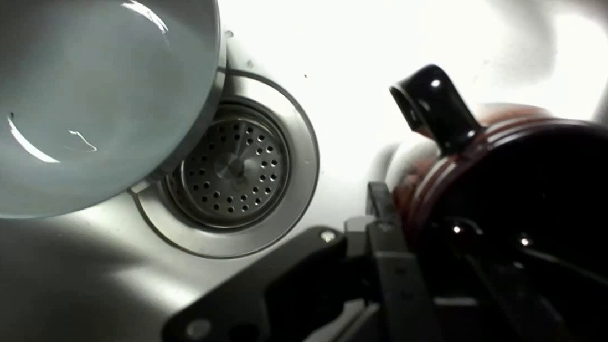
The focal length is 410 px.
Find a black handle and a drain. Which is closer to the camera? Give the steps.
Black handle: pixel (426, 96), depth ~ 13.6 cm
Drain: pixel (227, 183), depth ~ 26.2 cm
Compare the depths: 13.6 < 26.2
Answer: black handle
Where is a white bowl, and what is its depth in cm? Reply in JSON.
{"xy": [92, 47], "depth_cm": 26.3}
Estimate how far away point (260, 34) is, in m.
0.271
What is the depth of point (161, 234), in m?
0.260
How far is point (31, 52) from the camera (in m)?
0.256
